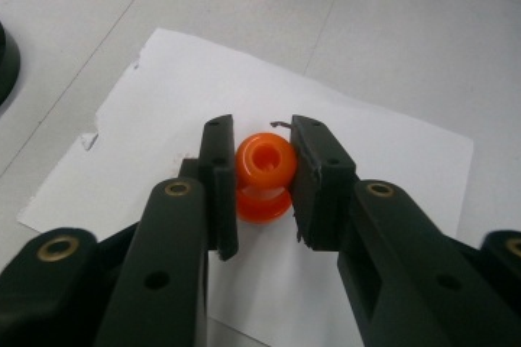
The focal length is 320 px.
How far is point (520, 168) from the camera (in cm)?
13.0
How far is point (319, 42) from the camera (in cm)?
15.0
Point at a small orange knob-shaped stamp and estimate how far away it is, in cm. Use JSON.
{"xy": [267, 162], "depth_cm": 10.5}
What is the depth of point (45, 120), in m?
0.128
